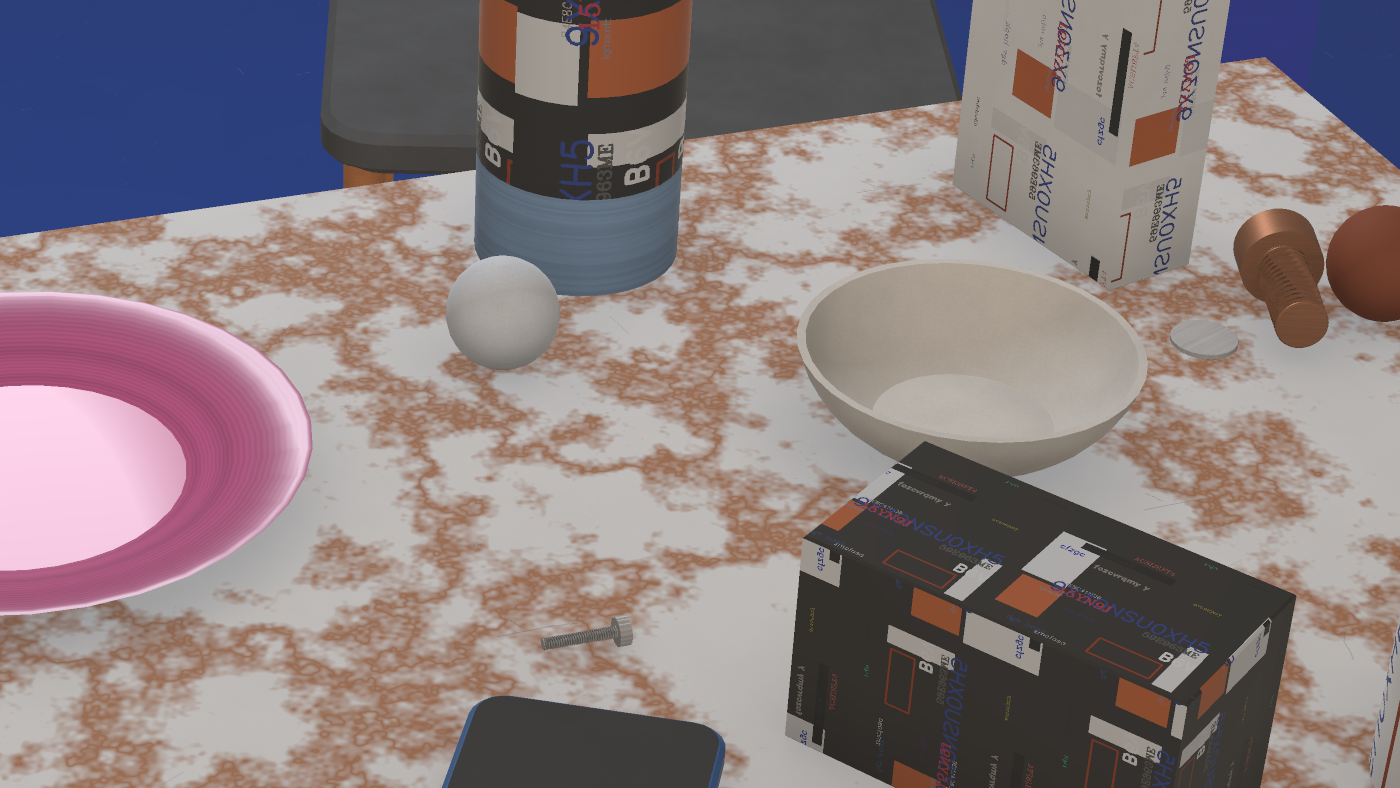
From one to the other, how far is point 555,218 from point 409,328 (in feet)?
0.216

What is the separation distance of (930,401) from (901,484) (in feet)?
0.572

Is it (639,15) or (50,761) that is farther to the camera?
(639,15)

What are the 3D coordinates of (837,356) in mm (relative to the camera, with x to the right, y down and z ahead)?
(48, -13, 1138)

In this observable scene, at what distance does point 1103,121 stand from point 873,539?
12.03 inches

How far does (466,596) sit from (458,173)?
0.279m

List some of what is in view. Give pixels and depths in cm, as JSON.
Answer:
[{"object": "coin", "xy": [1204, 339], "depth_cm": 119.2}, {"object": "ball", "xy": [502, 312], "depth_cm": 112.5}]

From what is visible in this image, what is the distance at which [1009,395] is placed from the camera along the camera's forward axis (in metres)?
1.148

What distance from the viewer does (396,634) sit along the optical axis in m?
1.016

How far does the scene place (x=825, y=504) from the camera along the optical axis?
109.1 centimetres

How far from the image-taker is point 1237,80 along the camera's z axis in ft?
4.523

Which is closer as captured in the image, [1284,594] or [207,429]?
[1284,594]

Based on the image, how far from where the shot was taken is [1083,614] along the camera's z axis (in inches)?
36.20

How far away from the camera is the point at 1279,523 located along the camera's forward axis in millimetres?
1097

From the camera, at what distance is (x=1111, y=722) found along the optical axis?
905 millimetres

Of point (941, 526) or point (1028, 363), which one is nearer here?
point (941, 526)

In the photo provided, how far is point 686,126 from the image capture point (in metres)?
2.199

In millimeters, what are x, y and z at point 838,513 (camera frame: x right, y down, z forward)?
(40, 35, 955)
